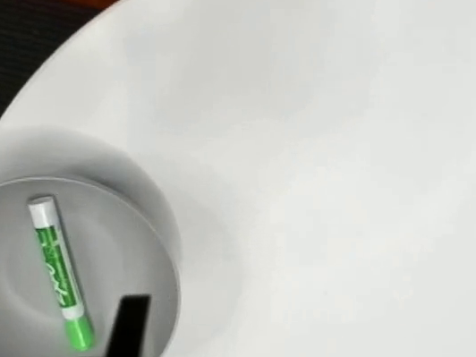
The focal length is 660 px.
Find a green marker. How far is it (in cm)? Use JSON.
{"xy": [41, 206], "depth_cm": 45.7}
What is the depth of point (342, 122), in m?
0.474
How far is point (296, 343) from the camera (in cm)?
53.4
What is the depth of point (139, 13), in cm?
43.3
